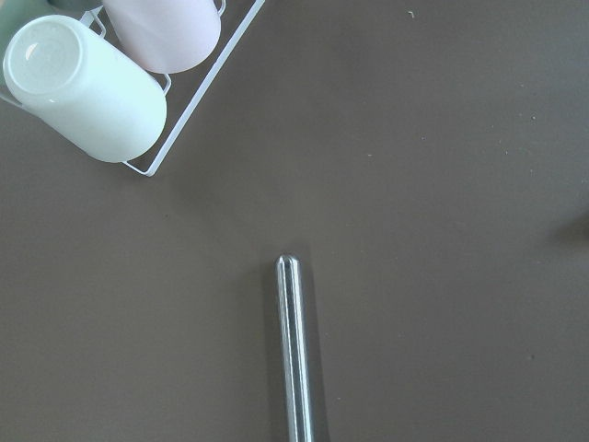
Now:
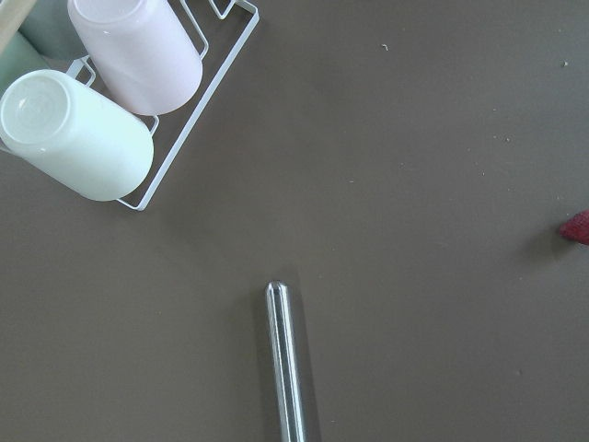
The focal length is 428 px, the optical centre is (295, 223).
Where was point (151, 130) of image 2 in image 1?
[164, 89]
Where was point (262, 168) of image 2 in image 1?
[277, 137]
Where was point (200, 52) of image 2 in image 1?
[218, 8]
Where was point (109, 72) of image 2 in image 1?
[125, 22]
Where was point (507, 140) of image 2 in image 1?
[534, 119]
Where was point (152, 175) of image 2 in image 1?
[163, 139]
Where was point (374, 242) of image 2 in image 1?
[389, 219]
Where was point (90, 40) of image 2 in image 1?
out of view
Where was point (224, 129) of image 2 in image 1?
[238, 94]
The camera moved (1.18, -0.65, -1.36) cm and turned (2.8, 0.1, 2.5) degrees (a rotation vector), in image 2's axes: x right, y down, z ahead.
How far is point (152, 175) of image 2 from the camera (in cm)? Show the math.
Same point in image 1: (163, 139)
Lens distortion: small
Corrected for the turn = (163, 139) rotated by (-2.8, -0.1, -2.5) degrees = (160, 166)
Disparity in y = 166 - 175 = -9 px, too small to triangulate
Depth: about 41.8 cm
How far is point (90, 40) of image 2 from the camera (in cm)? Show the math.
Same point in image 1: out of view, so can't triangulate
Depth: about 27.0 cm
